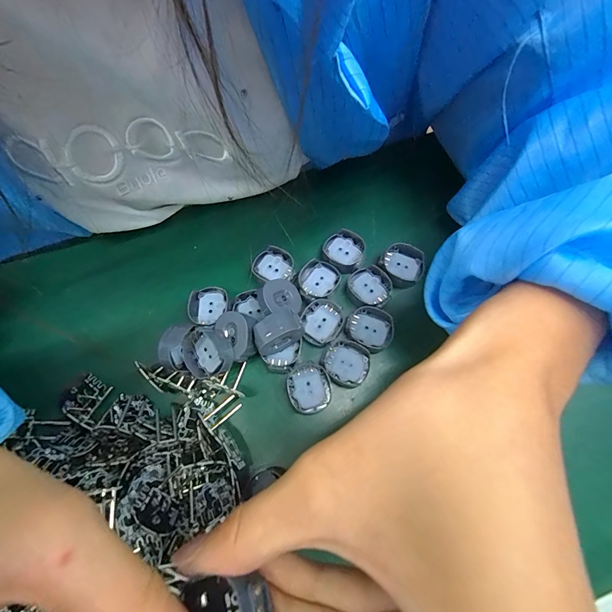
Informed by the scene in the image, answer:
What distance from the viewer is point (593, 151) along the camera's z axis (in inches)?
5.36

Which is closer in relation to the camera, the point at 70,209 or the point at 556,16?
the point at 556,16

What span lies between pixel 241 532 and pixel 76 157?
0.19 metres

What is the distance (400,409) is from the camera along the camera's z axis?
0.09 metres

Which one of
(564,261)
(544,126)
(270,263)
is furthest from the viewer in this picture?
(270,263)

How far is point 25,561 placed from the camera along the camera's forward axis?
0.08 metres

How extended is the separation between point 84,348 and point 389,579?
205mm

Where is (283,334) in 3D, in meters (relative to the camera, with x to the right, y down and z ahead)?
(-0.012, 0.015, 0.183)

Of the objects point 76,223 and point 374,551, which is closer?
point 374,551

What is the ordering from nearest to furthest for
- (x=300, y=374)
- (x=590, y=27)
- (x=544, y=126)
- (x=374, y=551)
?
(x=374, y=551)
(x=590, y=27)
(x=544, y=126)
(x=300, y=374)

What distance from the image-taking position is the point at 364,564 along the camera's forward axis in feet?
0.25

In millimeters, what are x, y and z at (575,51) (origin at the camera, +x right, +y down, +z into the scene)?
(105, -99, 131)

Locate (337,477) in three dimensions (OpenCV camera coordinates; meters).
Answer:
(0.008, 0.043, 0.084)

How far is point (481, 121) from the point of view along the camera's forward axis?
0.565 ft

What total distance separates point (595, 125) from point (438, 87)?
7.8cm

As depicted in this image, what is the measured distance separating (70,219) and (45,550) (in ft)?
0.63

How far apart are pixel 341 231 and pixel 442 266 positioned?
0.307 feet

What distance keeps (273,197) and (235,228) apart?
0.04 metres

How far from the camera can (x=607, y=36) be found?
126 mm

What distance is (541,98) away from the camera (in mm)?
148

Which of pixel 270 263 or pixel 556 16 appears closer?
pixel 556 16

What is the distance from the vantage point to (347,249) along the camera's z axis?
0.22 metres

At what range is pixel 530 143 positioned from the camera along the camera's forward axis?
151mm
